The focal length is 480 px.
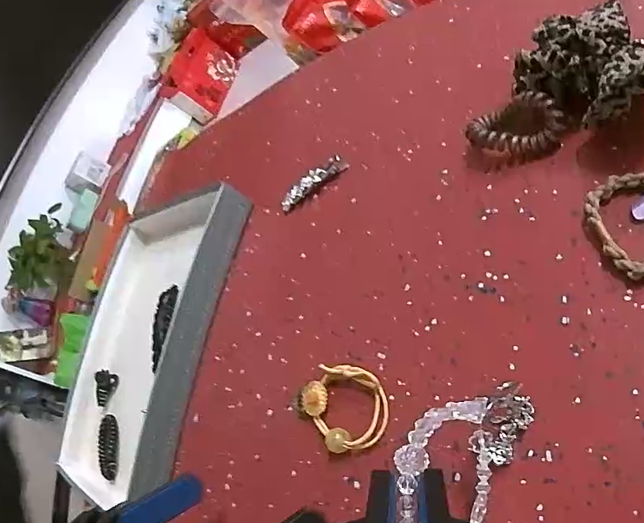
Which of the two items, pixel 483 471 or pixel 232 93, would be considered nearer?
pixel 483 471

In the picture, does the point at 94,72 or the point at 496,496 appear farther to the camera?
the point at 94,72

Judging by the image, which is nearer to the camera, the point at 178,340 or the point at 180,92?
the point at 178,340

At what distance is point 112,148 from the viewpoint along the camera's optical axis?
2198 millimetres

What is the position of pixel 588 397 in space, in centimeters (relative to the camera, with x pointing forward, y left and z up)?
(17.2, -11.1, -5.4)

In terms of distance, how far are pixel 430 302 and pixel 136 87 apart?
258.4cm

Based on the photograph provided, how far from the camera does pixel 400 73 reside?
1.232ft

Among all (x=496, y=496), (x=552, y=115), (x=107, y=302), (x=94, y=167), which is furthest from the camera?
(x=94, y=167)

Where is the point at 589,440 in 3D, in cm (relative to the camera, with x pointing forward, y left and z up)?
(16.3, -10.8, -7.0)

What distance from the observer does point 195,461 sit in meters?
0.32

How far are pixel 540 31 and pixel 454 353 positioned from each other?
195 mm

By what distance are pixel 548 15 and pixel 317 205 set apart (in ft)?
0.76

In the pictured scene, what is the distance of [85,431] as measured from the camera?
0.47 metres

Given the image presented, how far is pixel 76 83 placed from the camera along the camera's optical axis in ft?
6.86

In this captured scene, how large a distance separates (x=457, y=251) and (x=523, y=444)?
0.366ft

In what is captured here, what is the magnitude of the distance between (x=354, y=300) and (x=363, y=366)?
44mm

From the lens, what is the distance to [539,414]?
18.3 centimetres

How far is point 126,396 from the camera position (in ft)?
1.42

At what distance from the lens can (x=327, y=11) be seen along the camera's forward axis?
67.1cm

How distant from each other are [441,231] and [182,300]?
20.5 centimetres

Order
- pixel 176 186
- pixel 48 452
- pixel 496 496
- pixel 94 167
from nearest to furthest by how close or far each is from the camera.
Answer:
pixel 496 496, pixel 176 186, pixel 48 452, pixel 94 167

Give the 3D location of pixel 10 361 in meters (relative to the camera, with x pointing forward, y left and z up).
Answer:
(1.462, 1.153, -0.283)

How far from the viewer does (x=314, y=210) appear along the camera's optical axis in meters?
0.36
